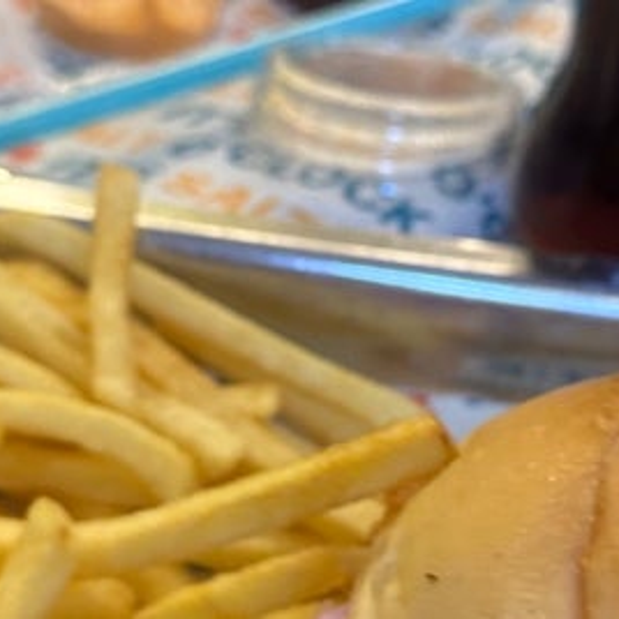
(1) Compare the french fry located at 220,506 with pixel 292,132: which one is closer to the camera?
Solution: the french fry located at 220,506
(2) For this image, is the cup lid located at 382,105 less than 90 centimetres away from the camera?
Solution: yes
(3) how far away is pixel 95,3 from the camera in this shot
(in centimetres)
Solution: 57.0 centimetres
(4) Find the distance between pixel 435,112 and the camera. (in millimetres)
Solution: 553 millimetres
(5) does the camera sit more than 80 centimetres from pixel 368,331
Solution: no
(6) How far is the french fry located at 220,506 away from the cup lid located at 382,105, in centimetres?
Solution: 16.6 centimetres
